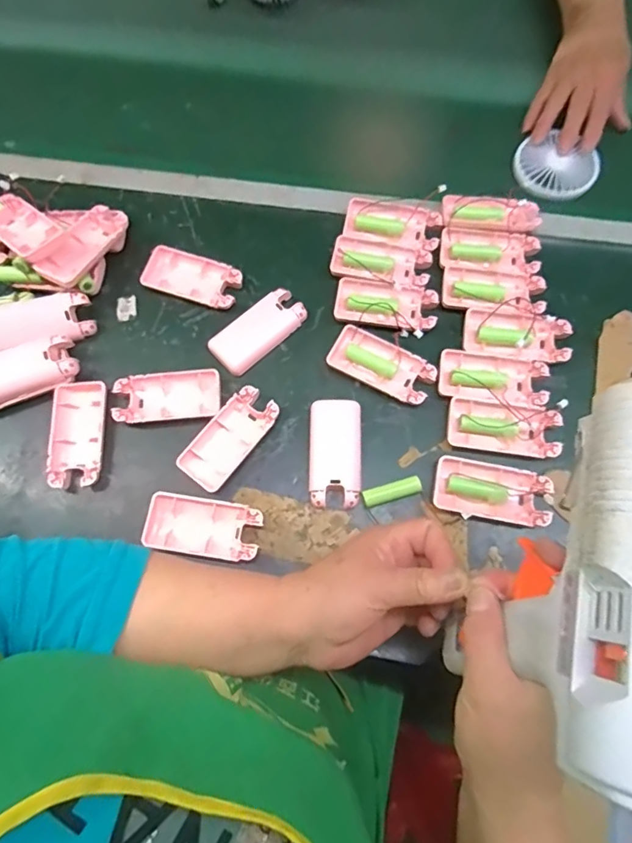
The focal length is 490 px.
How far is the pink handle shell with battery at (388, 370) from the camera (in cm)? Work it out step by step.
Edges: (330, 348), (427, 396)
Real span ≈ 9.9 cm
Apparent span = √((427 − 330)² + (396 − 348)²) = 108 px
Depth = focal length × real span ÷ apparent span = 490 × 9.9 ÷ 108 = 44.9 cm
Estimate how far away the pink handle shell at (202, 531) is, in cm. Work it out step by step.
Edges: (143, 528), (258, 547)
Real span ≈ 9.7 cm
Apparent span = √((258 − 143)² + (547 − 528)²) = 117 px
Depth = focal length × real span ÷ apparent span = 490 × 9.7 ÷ 117 = 40.6 cm
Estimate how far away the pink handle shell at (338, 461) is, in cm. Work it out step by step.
Edges: (344, 400), (344, 509)
Real span ≈ 9.5 cm
Apparent span = 509 − 400 = 109 px
Depth = focal length × real span ÷ apparent span = 490 × 9.5 ÷ 109 = 42.7 cm
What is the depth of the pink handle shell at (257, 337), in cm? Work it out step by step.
Edges: (222, 365), (300, 302)
Real span ≈ 9.5 cm
Apparent span = √((300 − 222)² + (365 − 302)²) = 100 px
Depth = focal length × real span ÷ apparent span = 490 × 9.5 ÷ 100 = 46.5 cm
